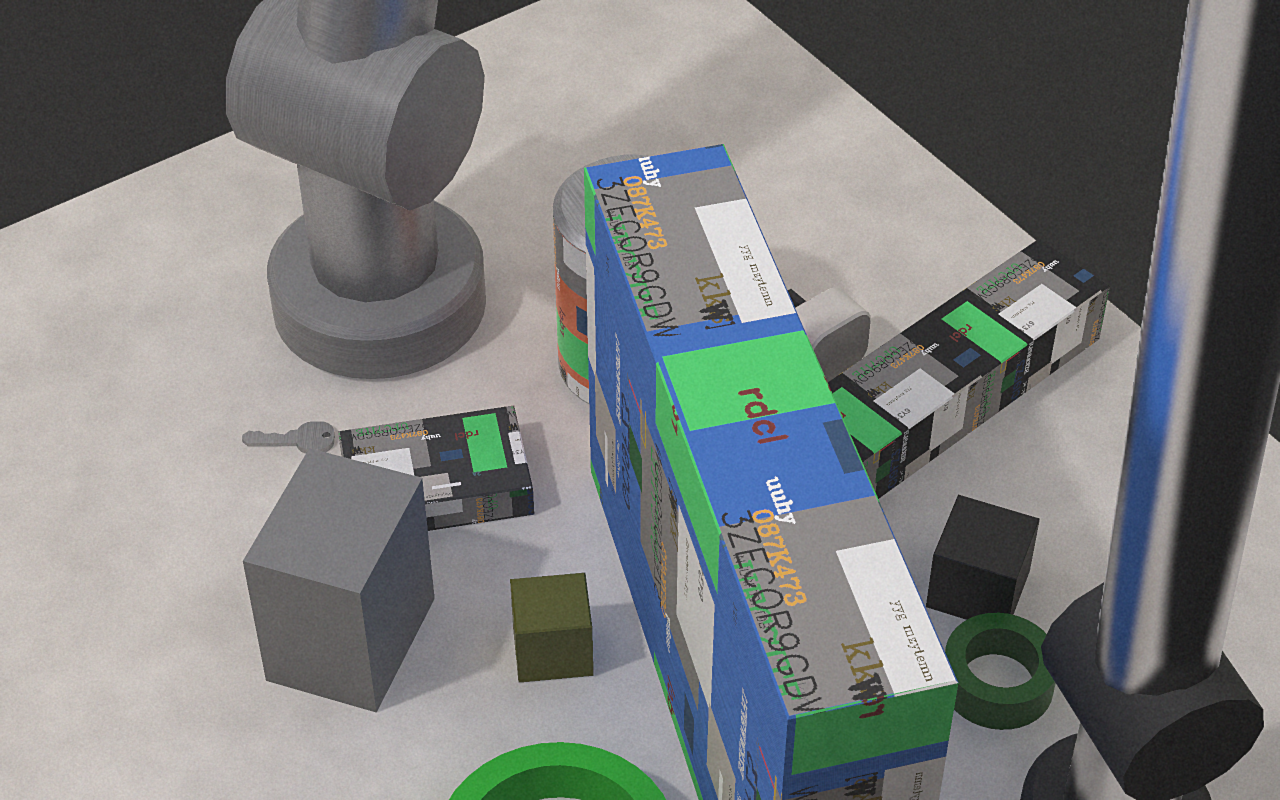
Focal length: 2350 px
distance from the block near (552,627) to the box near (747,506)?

187 mm

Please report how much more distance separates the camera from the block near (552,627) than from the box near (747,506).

159 mm

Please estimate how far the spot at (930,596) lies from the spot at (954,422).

101 mm

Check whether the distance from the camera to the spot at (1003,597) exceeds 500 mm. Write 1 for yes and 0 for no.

1

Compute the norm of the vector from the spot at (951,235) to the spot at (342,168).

342 mm

